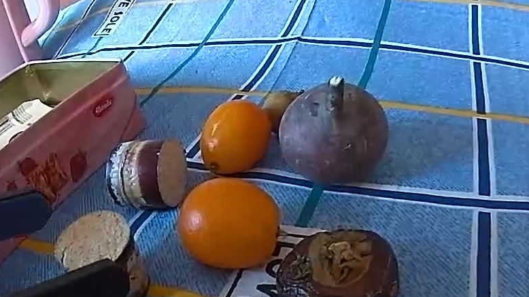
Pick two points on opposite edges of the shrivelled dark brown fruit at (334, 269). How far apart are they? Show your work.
Real size ~ 4.1 cm
Endpoints: (278, 269), (398, 269)
Apparent size = 398 - 278 = 120 px
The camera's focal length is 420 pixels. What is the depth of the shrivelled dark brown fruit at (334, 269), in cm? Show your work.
Distance = focal length * real size / apparent size = 420 * 4.1 / 120 = 14.3 cm
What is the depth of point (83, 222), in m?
0.150
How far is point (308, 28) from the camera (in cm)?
32.7
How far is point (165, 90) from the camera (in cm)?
29.9
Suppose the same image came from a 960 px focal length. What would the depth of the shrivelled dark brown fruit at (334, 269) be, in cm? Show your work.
Distance = focal length * real size / apparent size = 960 * 4.1 / 120 = 32.8 cm
